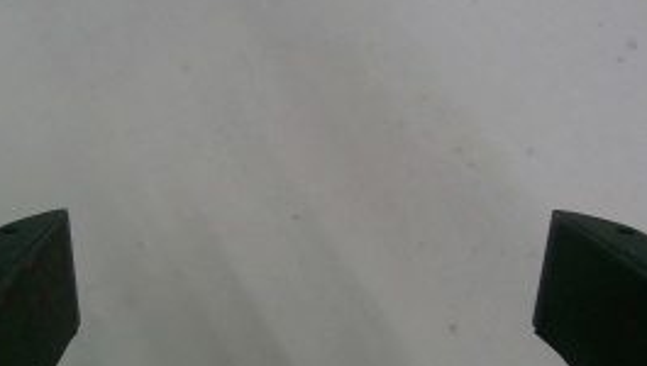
Question: I'm trying to tell which is farther from the camera, the spot at pixel column 574, row 64 or the spot at pixel column 604, row 225.
Answer: That would be the spot at pixel column 574, row 64.

Question: Work out whether the spot at pixel column 145, row 181 or the spot at pixel column 636, row 364 is the more distant one.
Answer: It would be the spot at pixel column 145, row 181.

Question: What's the distance to the spot at pixel column 294, row 162 from the camera position?
Answer: 7.0 in.

Question: In three-dimensional space, how far apart are the spot at pixel column 291, row 162 and the spot at pixel column 123, row 347?
Answer: 3.1 in

